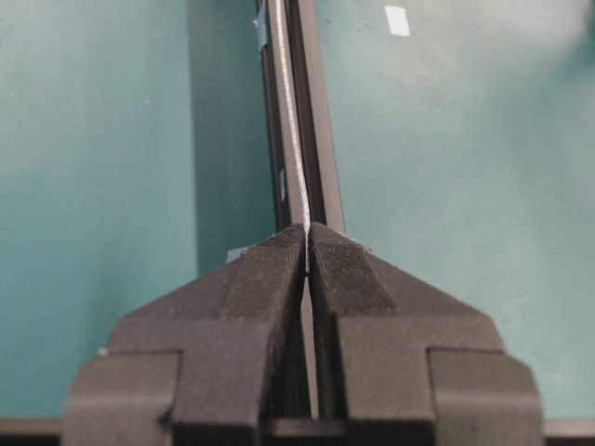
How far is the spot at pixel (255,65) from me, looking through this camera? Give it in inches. about 10.4 in
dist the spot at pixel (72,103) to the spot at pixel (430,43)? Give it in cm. about 17.6 cm
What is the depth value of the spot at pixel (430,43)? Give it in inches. about 11.8 in
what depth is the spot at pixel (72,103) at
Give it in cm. about 23.4 cm
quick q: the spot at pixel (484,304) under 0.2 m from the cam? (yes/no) yes
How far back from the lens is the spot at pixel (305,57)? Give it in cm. about 22.7 cm
